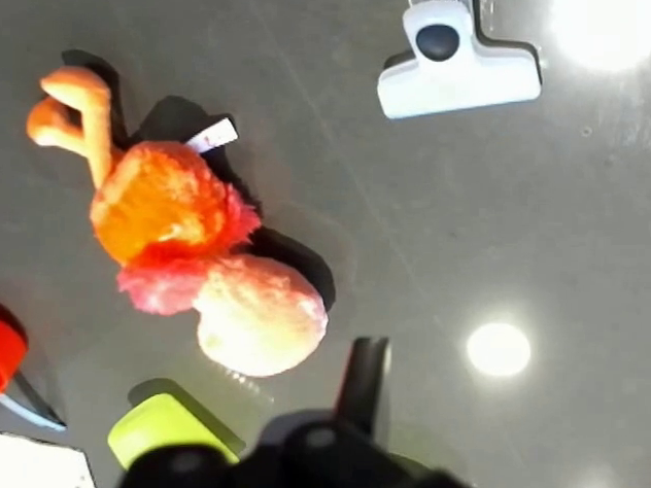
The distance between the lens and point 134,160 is 459 mm.
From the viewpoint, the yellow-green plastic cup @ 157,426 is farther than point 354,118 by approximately 156 mm.
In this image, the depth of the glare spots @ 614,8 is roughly 376 mm.
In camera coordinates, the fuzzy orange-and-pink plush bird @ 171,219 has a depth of 465 mm.
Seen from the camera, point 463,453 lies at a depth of 575 mm.
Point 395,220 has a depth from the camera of 484 mm.
